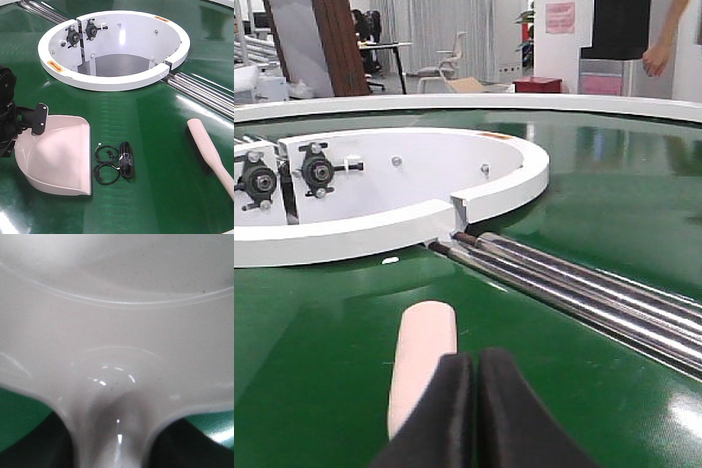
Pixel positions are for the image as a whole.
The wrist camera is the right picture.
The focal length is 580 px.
- forward distance from fingertips along the tool axis to the broom seen at x=420, y=348 (m): 0.22
- the broom seen at x=420, y=348 left-right relation to gripper: left
